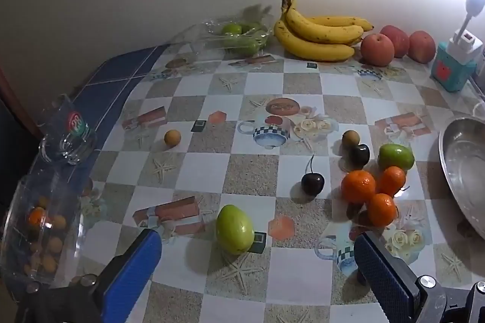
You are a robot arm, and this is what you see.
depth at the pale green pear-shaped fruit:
22.8 cm
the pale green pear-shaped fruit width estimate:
4.4 cm
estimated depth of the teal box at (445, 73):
34.1 cm
